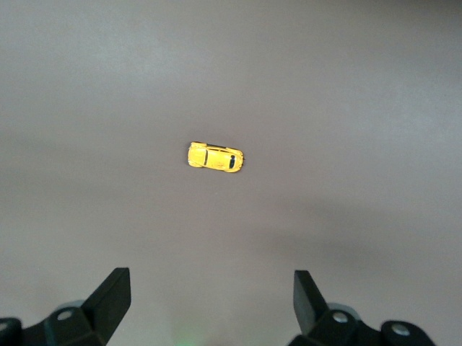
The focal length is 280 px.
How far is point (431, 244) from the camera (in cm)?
58.7
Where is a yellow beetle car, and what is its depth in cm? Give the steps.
Pixel: (206, 155)
Edge pixels: (189, 153), (243, 161)
Size in pixels = √((243 - 189)² + (161 - 153)²) = 55 px
True size ≈ 10.5 cm
Distance from the camera = focal length · true size / size in pixels = 280 · 10.5 / 55 = 53.5 cm
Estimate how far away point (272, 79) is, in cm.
52.8
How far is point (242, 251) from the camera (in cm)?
60.1
